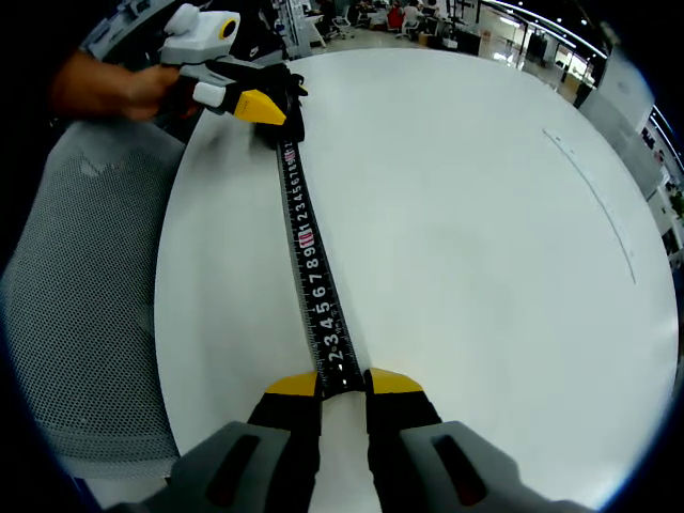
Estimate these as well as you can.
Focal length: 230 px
How far apart, point to point, are the case @ 268,90 and the spot at 246,407 in cm?
=> 26.9
How far does the spot at 252,321 lie from the point of view of this shot in cm?
=> 14.4
Estimate how far from the lens the blade @ 308,258 is. Give it in cm.
=> 14.5
Quick one: depth of the case @ 268,90 in cm?
=> 16.1
Determine the distance from the blade @ 308,258 to the spot at 199,258. Give it in cm.
=> 10.8
The spot at 509,379 closer than the spot at 156,268? Write 1 for yes and 0 for no.
=> 1
